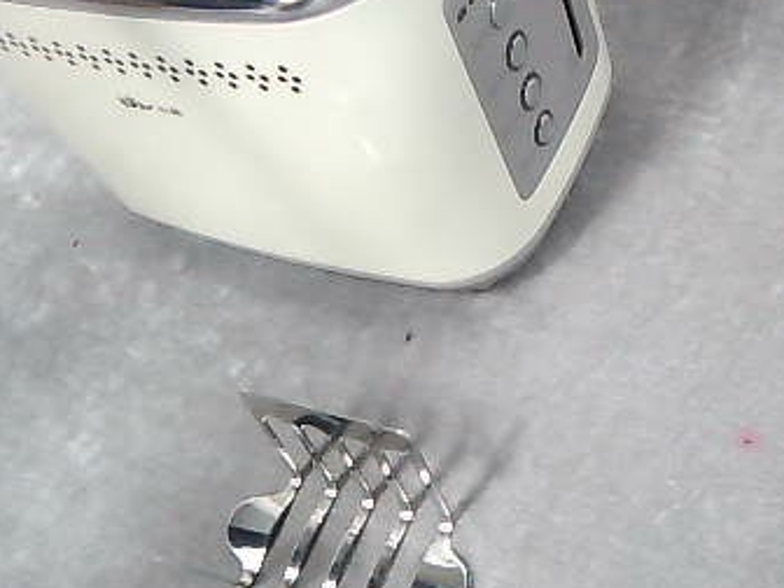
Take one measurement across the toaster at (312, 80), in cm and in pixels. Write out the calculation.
Physical size: about 25.4 cm
Edges: (5, 80), (610, 80)
Size in pixels = 610 - 5 = 605 px
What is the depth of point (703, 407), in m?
0.412
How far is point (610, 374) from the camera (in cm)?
43.0
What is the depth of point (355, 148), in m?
0.377
